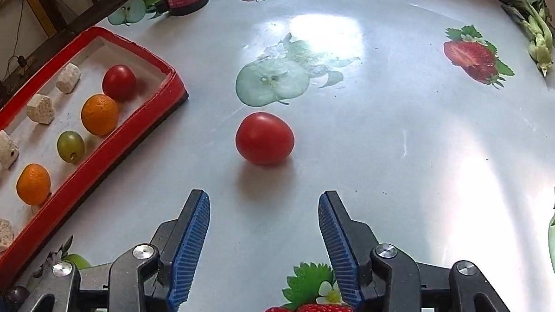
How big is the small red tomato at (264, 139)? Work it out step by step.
Real span ~ 3.4 cm
Endpoints: (239, 127), (290, 152)
Apparent span = sqrt((290 - 239)**2 + (152 - 127)**2) = 57 px
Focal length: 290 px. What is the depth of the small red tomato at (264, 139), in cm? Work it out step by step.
Depth = focal length * real span / apparent span = 290 * 3.4 / 57 = 17.3 cm
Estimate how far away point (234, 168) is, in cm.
18.2
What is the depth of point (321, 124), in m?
0.19
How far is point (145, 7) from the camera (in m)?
0.36
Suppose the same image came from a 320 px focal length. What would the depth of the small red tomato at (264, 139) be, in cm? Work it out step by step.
Depth = focal length * real span / apparent span = 320 * 3.4 / 57 = 19.1 cm
